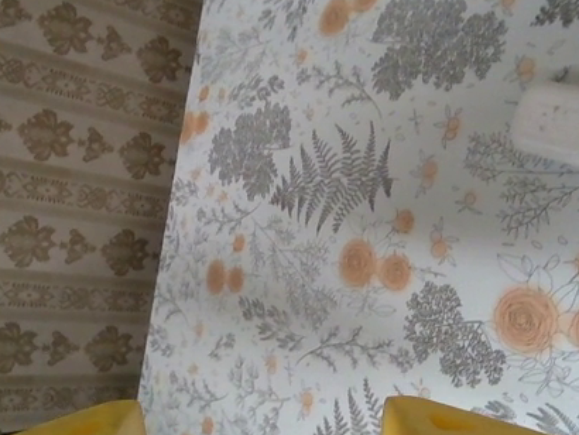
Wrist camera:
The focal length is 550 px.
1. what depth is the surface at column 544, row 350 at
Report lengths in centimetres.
34 centimetres.
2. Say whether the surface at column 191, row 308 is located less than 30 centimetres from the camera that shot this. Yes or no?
No.
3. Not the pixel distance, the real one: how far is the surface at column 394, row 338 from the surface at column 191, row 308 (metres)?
0.31 metres.
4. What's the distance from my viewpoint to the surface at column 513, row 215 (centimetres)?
36 centimetres.
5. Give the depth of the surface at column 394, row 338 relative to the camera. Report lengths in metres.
0.42 metres.
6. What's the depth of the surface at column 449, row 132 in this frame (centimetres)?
41 centimetres.
